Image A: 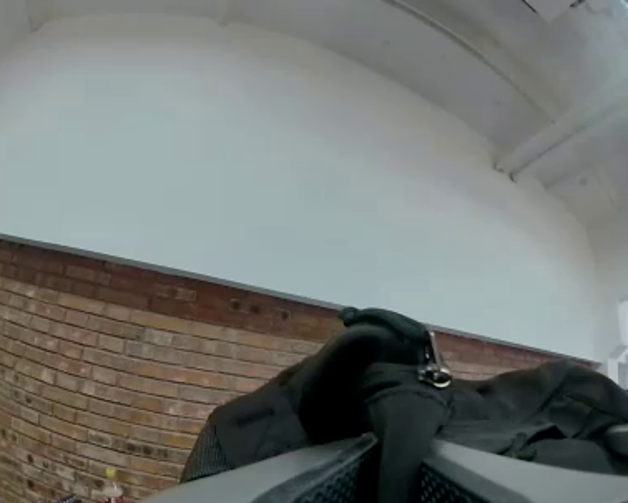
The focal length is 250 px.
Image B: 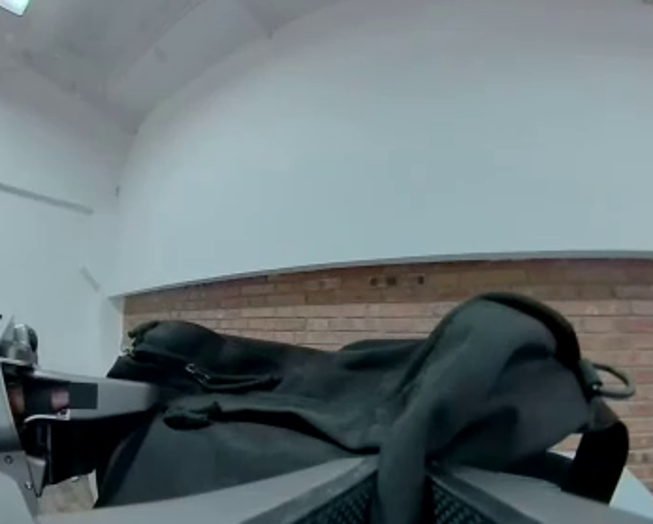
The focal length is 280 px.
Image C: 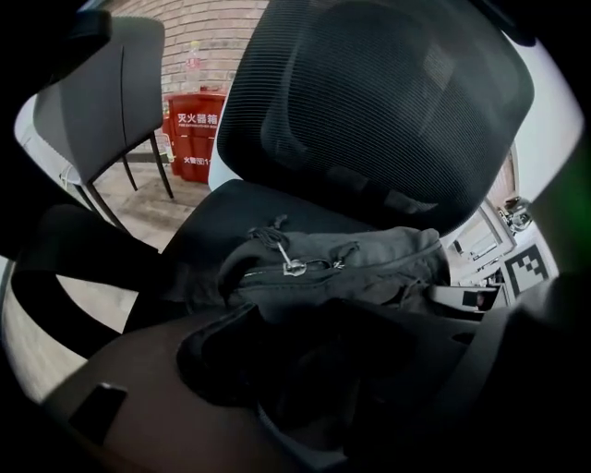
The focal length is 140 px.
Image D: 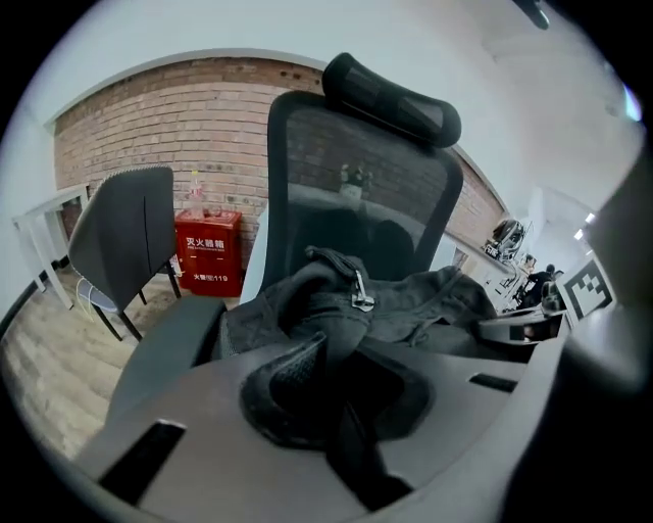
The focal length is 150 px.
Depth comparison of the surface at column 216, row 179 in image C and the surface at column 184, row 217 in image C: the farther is the surface at column 184, row 217 in image C.
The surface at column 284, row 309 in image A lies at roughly 3.2 feet from the camera.
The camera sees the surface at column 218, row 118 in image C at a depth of 1.5 feet.
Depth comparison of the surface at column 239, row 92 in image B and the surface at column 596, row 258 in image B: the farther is the surface at column 239, row 92 in image B.
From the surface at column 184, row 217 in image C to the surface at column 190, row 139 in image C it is 1.3 feet.
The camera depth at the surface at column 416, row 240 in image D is 1.2 feet.
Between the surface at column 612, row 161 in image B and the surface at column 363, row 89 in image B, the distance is 3.2 feet.
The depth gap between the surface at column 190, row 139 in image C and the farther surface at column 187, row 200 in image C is 0.5 feet.
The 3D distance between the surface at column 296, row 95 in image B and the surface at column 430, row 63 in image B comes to 2.1 feet.
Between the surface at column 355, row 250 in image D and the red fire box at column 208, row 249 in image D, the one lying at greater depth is the red fire box at column 208, row 249 in image D.
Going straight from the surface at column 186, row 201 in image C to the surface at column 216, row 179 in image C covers 2.0 feet.
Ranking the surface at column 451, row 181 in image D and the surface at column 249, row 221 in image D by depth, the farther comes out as the surface at column 249, row 221 in image D.
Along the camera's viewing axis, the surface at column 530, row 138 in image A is 4.1 feet out.
